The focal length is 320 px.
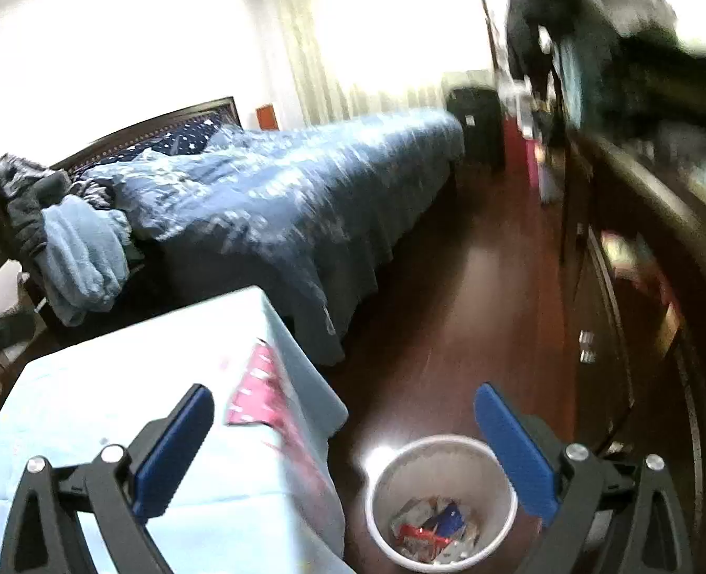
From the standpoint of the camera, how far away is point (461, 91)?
7.244 feet

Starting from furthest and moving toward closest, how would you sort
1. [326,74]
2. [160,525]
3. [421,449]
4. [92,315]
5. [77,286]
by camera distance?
[326,74] > [92,315] > [77,286] > [421,449] > [160,525]

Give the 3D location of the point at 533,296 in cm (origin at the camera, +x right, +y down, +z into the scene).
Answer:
(67.5, 3.4, 107.2)

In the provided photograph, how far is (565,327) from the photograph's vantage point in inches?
35.68

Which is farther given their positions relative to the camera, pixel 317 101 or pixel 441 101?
pixel 317 101

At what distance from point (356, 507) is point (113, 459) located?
0.698 meters

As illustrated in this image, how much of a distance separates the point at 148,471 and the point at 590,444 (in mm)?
669

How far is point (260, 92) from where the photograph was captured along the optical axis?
9.673 feet

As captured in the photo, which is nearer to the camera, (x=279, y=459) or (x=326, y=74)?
(x=279, y=459)

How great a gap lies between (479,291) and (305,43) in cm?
314.6

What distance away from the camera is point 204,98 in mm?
2388

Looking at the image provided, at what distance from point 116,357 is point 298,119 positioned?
3.497 metres

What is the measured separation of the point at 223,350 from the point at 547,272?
1273 millimetres

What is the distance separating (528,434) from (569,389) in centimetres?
87.5

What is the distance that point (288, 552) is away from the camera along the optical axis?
0.158 metres

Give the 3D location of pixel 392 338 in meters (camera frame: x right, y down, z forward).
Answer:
(0.128, 0.167, 1.041)

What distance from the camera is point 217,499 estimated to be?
19.4cm

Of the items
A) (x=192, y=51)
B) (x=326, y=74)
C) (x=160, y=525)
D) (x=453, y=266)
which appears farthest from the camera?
(x=326, y=74)

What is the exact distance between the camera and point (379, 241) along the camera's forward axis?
103.0cm

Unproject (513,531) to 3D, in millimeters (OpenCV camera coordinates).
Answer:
(335, 503, 460)

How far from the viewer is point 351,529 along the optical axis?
54.6 centimetres

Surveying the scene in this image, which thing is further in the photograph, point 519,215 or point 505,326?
point 519,215

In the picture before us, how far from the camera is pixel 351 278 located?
2.853 ft
